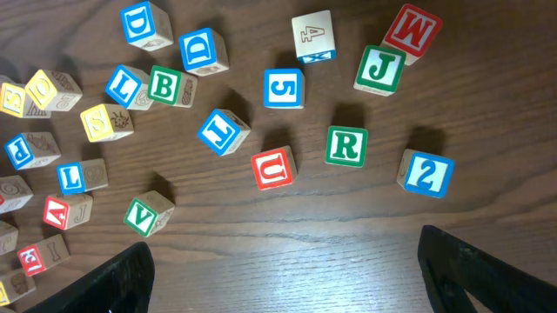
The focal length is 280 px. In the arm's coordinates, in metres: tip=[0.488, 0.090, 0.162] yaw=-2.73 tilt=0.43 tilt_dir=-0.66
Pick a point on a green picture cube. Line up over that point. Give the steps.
Green picture cube: at (346, 138)
Spot straight below the gripper: (315, 183)
Gap right in the picture ≈ 0.026 m
Gap up in the picture ≈ 0.041 m
Picture right, in the arm's axes = (cos(yaw), sin(yaw)) = (cos(-2.73), sin(-2.73)) = (-0.916, -0.400)
Picture up, in the arm's axes = (-sin(yaw), cos(yaw)) = (0.400, -0.916)
Move = gap right * picture right + gap up * picture up = 0.026 * (-0.916, -0.400) + 0.041 * (0.400, -0.916) = (-0.007, -0.048) m
Goal = tip + move = (0.488, 0.090) + (-0.007, -0.048) = (0.481, 0.042) m
Length of the move = sqrt((-0.007)^2 + (-0.048)^2) = 0.049 m
Lined up before the move (within 0.02 m)? 0.049 >= 0.02, so no
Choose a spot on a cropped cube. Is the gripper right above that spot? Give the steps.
Cropped cube: at (202, 43)
Spot straight below the gripper: (315, 183)
Gap right in the picture ≈ -0.093 m
Gap up in the picture ≈ 0.120 m
Picture right, in the arm's axes = (cos(yaw), sin(yaw)) = (cos(-2.73), sin(-2.73)) = (-0.916, -0.400)
Picture up, in the arm's axes = (-sin(yaw), cos(yaw)) = (0.400, -0.916)
Move = gap right * picture right + gap up * picture up = -0.093 * (-0.916, -0.400) + 0.120 * (0.400, -0.916) = (0.133, -0.073) m
Goal = tip + move = (0.488, 0.090) + (0.133, -0.073) = (0.621, 0.017) m
Length of the move = sqrt(0.133^2 + (-0.073)^2) = 0.152 m
Lined up (within 0.02 m)? 0.152 >= 0.02, so no
